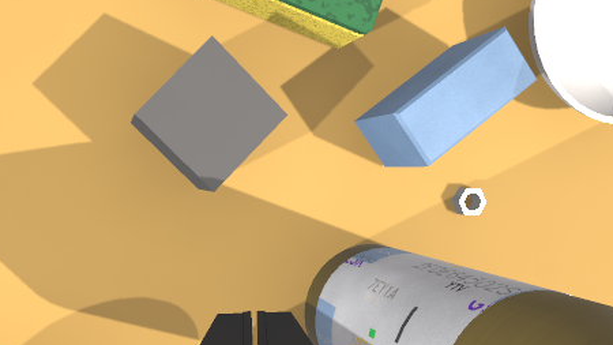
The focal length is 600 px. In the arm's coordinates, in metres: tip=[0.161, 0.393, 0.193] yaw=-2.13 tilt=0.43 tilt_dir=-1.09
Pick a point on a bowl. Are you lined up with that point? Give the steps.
Bowl: at (601, 36)
Where the gripper would land: (175, 246)
Offset right in the picture ≈ 0.216 m
Offset up in the picture ≈ 0.092 m
Picture right, in the arm's axes = (cos(yaw), sin(yaw)) = (cos(-2.13), sin(-2.13)) = (-0.531, -0.848)
Picture up, in the arm's axes = (-sin(yaw), cos(yaw)) = (0.848, -0.531)
Move = offset right * picture right + offset up * picture up = 0.216 * (-0.531, -0.848) + 0.092 * (0.848, -0.531) = (-0.037, -0.232) m
Target = tip + move = (0.161, 0.393) + (-0.037, -0.232) = (0.124, 0.161) m
Length of the move = sqrt((-0.037)^2 + (-0.232)^2) = 0.235 m
Lined up (within 0.02 m)? 0.235 >= 0.02, so no
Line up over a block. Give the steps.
Block: at (209, 116)
Where the gripper would land: (175, 246)
Offset right in the picture ≈ 0.011 m
Offset up in the picture ≈ 0.053 m
Picture right, in the arm's axes = (cos(yaw), sin(yaw)) = (cos(-2.13), sin(-2.13)) = (-0.531, -0.848)
Picture up, in the arm's axes = (-sin(yaw), cos(yaw)) = (0.848, -0.531)
Move = offset right * picture right + offset up * picture up = 0.011 * (-0.531, -0.848) + 0.053 * (0.848, -0.531) = (0.039, -0.037) m
Target = tip + move = (0.161, 0.393) + (0.039, -0.037) = (0.200, 0.356) m
Length of the move = sqrt(0.039^2 + (-0.037)^2) = 0.054 m
Lined up to begin with (within 0.02 m)? 0.054 >= 0.02, so no
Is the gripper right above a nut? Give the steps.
Nut: at (476, 203)
Where the gripper would land: (175, 246)
Offset right in the picture ≈ 0.146 m
Offset up in the picture ≈ 0.011 m
Picture right, in the arm's axes = (cos(yaw), sin(yaw)) = (cos(-2.13), sin(-2.13)) = (-0.531, -0.848)
Picture up, in the arm's axes = (-sin(yaw), cos(yaw)) = (0.848, -0.531)
Move = offset right * picture right + offset up * picture up = 0.146 * (-0.531, -0.848) + 0.011 * (0.848, -0.531) = (-0.068, -0.130) m
Target = tip + move = (0.161, 0.393) + (-0.068, -0.130) = (0.093, 0.263) m
Length of the move = sqrt((-0.068)^2 + (-0.130)^2) = 0.147 m
Lined up (within 0.02 m)? 0.147 >= 0.02, so no
